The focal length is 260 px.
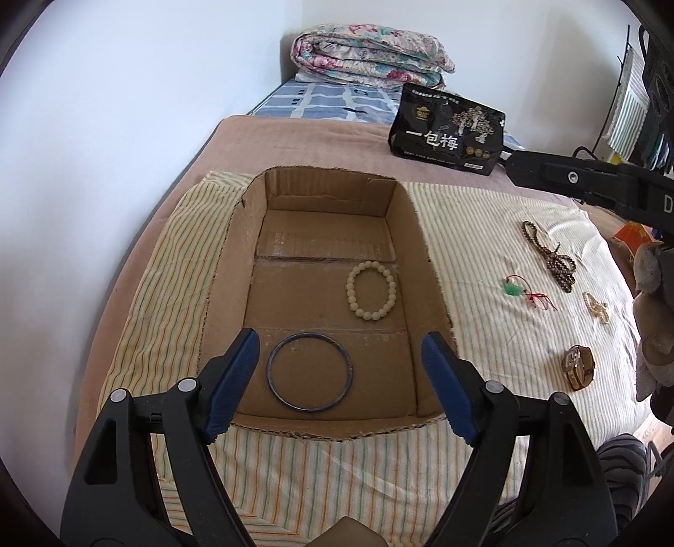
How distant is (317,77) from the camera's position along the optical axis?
3.067ft

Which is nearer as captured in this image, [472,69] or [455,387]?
[455,387]

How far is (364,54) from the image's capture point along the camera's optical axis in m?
0.859

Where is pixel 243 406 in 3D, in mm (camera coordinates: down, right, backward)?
(114, -76, -178)

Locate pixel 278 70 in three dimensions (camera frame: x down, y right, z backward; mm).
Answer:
(-837, -255, -861)

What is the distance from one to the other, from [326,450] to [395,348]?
0.109 meters

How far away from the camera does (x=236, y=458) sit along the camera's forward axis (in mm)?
151

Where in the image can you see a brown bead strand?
(552, 256)

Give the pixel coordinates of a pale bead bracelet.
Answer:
(371, 290)

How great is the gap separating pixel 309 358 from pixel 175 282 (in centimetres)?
16.9

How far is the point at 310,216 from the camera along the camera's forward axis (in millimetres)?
317

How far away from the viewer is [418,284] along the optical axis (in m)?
0.231

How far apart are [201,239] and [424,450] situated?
32.4cm

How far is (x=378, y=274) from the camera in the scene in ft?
0.897

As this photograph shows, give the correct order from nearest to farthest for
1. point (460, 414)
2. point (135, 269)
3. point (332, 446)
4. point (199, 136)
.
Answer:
point (460, 414)
point (332, 446)
point (135, 269)
point (199, 136)

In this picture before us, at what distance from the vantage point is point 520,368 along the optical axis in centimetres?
21.4

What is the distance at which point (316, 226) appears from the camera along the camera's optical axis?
12.06 inches

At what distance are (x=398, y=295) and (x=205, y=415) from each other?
22.5 cm

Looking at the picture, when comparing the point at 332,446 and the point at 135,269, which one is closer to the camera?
the point at 332,446

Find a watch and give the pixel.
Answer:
[579,366]

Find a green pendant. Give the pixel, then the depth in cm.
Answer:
(514,288), 27.8 cm

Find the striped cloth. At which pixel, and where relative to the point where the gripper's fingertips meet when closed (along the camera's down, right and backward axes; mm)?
(484, 252), offset (-53, 201, -186)

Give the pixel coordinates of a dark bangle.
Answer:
(309,370)
